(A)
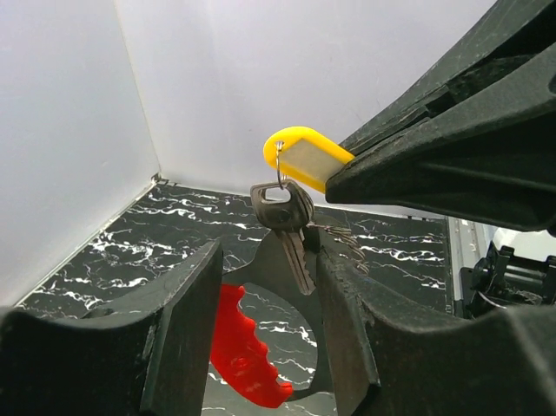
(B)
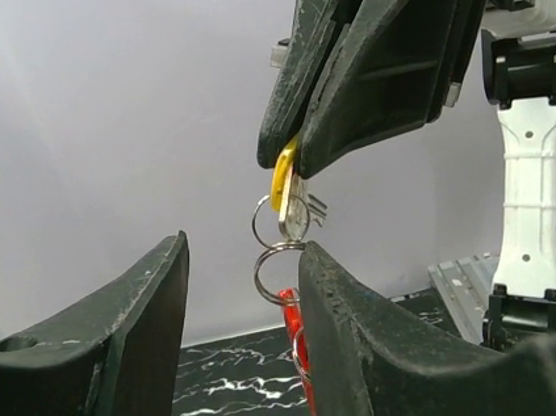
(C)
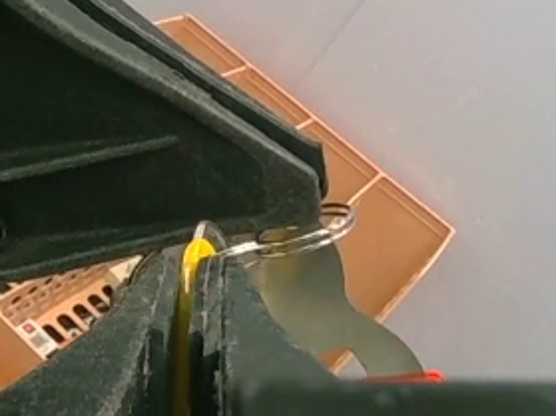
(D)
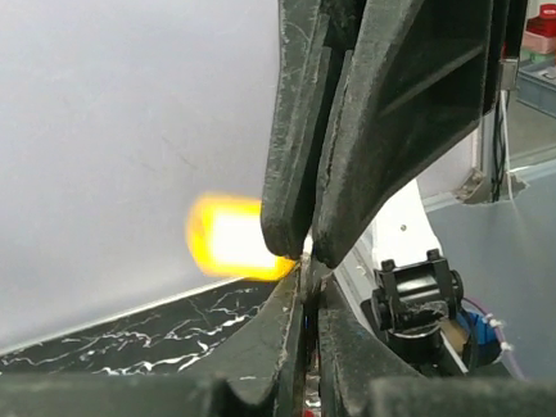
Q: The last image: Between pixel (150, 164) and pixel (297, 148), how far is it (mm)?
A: About 589 mm, straight-line.
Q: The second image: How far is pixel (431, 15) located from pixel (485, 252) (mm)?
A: It comes to 714 mm.
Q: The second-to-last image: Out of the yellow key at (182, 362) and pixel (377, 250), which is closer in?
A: The yellow key at (182, 362), by the look of it.
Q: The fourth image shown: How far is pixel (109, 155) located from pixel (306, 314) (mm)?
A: It comes to 590 mm.
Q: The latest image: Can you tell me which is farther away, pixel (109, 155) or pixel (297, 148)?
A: My answer is pixel (109, 155).
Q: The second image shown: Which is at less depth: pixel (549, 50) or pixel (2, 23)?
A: Pixel (549, 50).
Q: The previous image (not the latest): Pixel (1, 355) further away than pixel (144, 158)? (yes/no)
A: yes
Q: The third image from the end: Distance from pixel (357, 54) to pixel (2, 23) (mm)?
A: Close to 670 mm.
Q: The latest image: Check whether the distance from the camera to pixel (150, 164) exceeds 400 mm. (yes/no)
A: yes
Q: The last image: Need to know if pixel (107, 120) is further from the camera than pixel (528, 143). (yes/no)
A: no
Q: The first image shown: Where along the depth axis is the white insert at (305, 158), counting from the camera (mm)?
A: The white insert at (305, 158) sits about 124 mm away.
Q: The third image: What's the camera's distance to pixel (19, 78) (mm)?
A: Approximately 161 mm.
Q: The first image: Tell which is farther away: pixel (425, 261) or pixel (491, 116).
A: Pixel (425, 261), I'd say.
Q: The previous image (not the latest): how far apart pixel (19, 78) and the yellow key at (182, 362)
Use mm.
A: roughly 78 mm
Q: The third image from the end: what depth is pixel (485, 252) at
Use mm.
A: Depth: 826 mm.
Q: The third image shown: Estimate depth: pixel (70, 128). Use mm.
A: About 166 mm.
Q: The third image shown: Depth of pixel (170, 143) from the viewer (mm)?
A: Somewhere near 167 mm.
